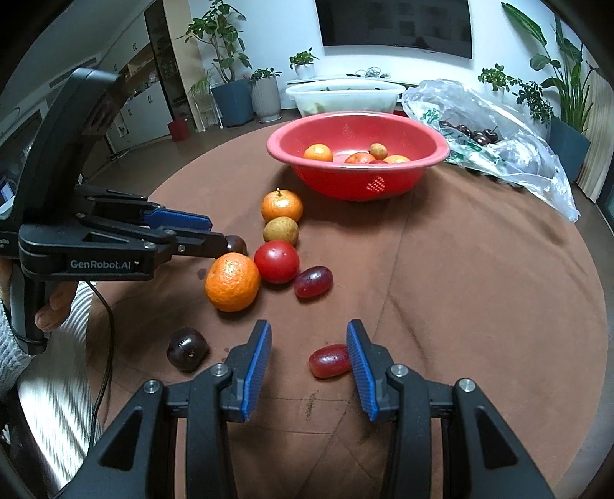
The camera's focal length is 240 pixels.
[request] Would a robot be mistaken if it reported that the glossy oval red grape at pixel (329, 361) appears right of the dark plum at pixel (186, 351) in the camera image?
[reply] no
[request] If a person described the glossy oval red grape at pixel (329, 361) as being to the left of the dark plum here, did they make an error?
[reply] yes
